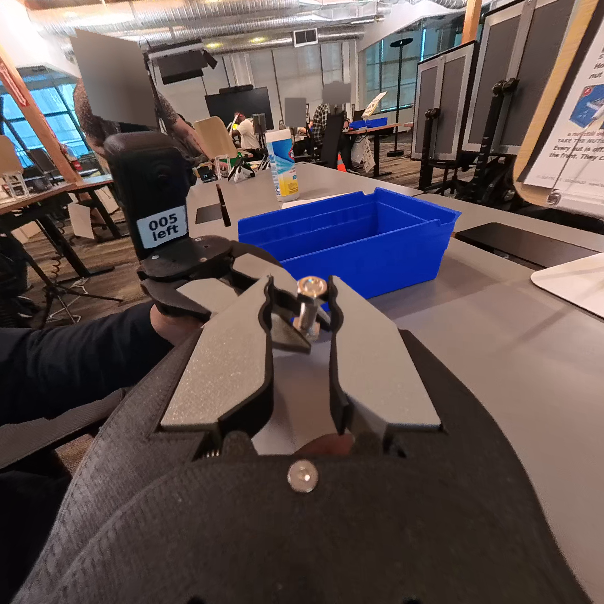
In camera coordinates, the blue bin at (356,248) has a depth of 31.1 centimetres.
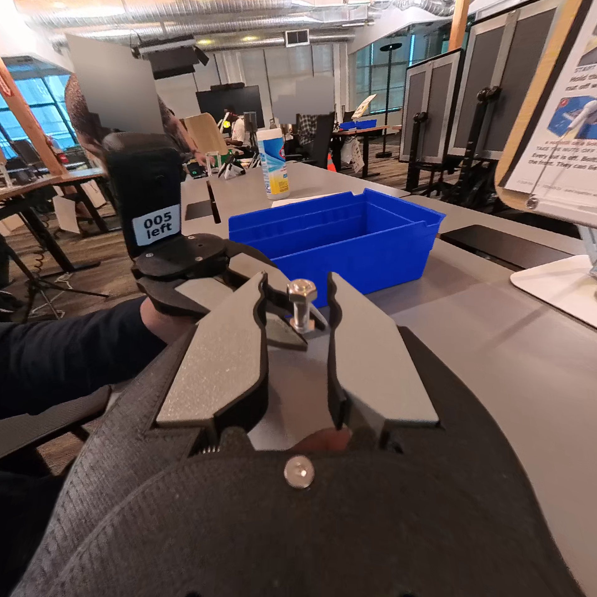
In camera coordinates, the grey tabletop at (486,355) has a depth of 27.3 centimetres.
